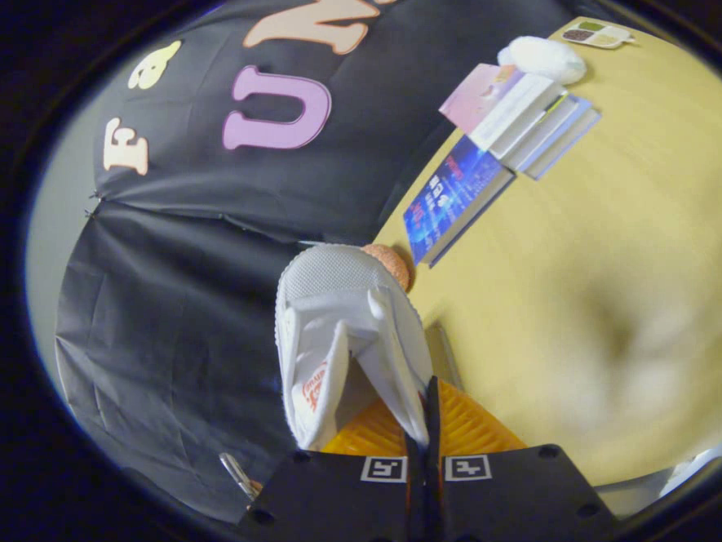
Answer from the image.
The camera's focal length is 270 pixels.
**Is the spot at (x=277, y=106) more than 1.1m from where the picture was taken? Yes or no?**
No.

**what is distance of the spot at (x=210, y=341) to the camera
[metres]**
0.668m.

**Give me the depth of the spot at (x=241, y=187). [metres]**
0.802m.

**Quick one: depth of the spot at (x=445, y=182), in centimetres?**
46.7cm.

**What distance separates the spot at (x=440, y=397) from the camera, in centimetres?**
11.2cm.

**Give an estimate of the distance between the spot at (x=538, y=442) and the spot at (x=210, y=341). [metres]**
0.800m.

